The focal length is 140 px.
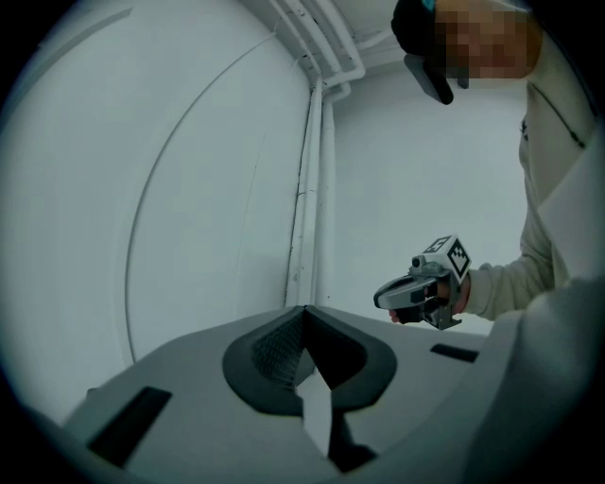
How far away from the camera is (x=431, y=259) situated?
20.5 centimetres

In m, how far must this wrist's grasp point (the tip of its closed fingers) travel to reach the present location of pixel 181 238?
0.375

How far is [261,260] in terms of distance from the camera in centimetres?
51.5

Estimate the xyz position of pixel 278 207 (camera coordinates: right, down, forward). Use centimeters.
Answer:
(-10.9, -13.8, 60.2)

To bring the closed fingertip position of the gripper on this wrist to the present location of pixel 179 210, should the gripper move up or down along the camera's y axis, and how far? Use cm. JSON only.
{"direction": "up", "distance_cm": 12.8}

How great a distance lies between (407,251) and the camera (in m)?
0.841

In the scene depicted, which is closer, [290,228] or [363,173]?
[290,228]

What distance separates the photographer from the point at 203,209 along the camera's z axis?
349 millimetres

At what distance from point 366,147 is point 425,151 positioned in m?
0.555

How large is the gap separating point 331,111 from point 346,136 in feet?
1.090

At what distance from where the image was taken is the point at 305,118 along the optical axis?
0.864 metres

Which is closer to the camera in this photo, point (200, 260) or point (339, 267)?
point (200, 260)

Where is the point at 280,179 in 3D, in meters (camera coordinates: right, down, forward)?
(-0.106, -0.275, 0.618)

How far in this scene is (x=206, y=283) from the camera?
1.134 feet

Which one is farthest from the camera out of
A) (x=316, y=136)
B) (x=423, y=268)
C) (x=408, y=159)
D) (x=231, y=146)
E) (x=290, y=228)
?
(x=408, y=159)

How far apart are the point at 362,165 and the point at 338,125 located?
2.466 feet

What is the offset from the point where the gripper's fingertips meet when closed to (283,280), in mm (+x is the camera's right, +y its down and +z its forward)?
(-97, 126, 494)

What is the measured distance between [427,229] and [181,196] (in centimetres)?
129.8

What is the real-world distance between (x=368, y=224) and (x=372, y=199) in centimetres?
21.4

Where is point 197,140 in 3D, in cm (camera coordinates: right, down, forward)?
(-31.6, -29.4, 31.4)

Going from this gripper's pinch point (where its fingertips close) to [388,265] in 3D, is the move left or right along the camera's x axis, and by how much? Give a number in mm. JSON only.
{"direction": "right", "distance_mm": 564}

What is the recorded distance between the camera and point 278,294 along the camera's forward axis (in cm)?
57.4

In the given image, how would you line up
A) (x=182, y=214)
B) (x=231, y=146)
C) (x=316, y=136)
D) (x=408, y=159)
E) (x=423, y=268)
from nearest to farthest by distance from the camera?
(x=423, y=268)
(x=182, y=214)
(x=231, y=146)
(x=316, y=136)
(x=408, y=159)

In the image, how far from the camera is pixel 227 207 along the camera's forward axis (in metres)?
0.410

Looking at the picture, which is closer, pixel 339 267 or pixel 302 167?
pixel 302 167

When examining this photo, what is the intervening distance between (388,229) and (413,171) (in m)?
0.565

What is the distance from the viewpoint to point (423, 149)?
918 millimetres
